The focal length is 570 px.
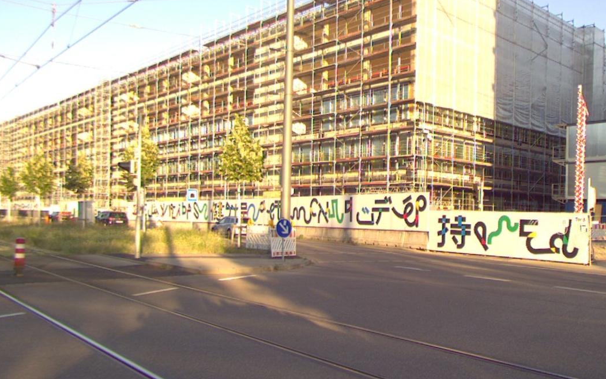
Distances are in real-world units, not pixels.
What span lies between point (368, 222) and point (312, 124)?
2683cm

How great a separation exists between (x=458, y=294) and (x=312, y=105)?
4791cm

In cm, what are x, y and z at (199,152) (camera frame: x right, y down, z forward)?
(-1161, -397, 6699)

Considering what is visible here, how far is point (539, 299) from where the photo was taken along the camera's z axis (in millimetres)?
10544

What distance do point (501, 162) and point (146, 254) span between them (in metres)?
37.9

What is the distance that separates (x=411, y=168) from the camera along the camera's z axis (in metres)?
44.3

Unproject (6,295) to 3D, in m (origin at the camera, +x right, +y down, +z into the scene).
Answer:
(-5.19, 1.80, 10.54)

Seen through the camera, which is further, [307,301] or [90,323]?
[307,301]

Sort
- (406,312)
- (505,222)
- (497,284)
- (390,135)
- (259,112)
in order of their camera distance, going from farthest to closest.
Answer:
(259,112) → (390,135) → (505,222) → (497,284) → (406,312)

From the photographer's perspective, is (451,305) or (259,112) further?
(259,112)

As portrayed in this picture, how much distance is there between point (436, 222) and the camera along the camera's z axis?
2902cm

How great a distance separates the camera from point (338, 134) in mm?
49268

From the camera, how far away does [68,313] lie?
8.44 metres

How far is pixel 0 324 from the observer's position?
25.1 feet

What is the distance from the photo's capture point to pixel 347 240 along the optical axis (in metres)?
35.4

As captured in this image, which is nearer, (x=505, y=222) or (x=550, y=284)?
(x=550, y=284)

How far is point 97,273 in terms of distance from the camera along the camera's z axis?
1373 cm

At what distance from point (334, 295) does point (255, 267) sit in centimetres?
493

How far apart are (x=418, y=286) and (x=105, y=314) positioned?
21.7ft

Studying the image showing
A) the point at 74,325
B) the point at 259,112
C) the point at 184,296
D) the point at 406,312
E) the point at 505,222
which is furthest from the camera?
the point at 259,112

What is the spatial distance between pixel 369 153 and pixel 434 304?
3860cm

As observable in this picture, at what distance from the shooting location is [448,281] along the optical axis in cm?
1341

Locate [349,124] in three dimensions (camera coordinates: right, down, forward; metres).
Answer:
(3.91, -5.17, 47.68)
